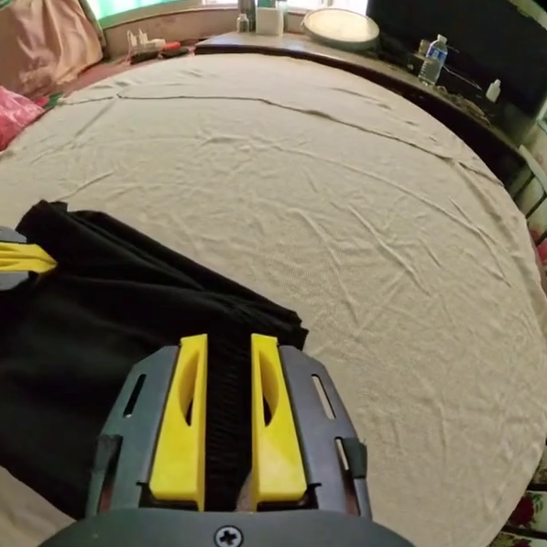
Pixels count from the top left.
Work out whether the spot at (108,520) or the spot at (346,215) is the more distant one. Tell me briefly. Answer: My answer is the spot at (346,215).
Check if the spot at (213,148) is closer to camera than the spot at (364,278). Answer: nope
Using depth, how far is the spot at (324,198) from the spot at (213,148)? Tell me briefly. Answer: Best guess: 180 mm.
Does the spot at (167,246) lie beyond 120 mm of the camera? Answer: yep
